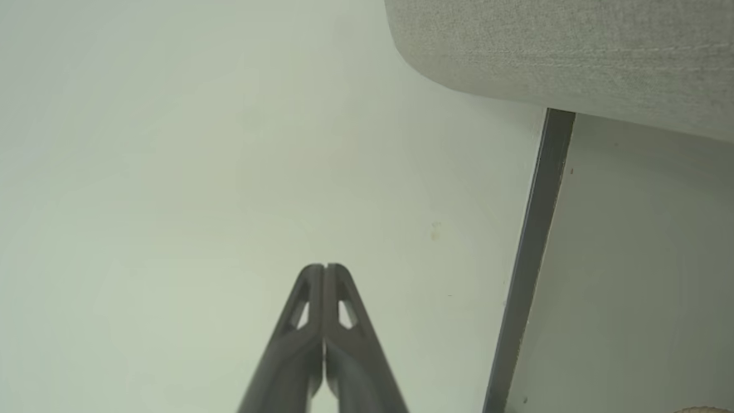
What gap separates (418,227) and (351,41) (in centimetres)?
29.9

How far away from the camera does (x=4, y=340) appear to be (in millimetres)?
555

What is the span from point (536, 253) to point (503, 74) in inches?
21.72

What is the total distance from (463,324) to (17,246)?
0.74 m

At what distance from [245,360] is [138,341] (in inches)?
7.17

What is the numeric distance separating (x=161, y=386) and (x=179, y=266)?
24.2 centimetres

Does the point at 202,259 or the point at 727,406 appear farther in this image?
the point at 202,259

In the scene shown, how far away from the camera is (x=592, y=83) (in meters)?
0.22

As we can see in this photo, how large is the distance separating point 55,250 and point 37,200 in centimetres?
7.5

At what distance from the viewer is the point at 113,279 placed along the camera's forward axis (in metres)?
0.58

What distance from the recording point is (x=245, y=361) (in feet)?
2.27

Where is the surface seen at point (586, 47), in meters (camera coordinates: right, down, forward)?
(0.101, -0.073, 0.205)

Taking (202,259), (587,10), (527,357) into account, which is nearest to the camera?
(587,10)

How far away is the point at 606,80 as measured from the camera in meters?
0.21

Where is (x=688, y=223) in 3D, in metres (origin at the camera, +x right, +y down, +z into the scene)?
(0.389, 0.021, 0.512)

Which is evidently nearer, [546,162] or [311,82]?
[311,82]

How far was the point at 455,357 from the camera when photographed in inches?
32.27

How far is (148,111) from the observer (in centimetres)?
52.7

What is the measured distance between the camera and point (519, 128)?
2.219 ft

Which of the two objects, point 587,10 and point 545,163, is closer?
point 587,10

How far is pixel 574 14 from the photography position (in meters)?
0.20

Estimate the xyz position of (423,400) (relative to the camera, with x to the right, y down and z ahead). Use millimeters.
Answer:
(121, 416, 840)

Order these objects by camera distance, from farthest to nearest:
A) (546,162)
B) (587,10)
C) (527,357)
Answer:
(527,357)
(546,162)
(587,10)
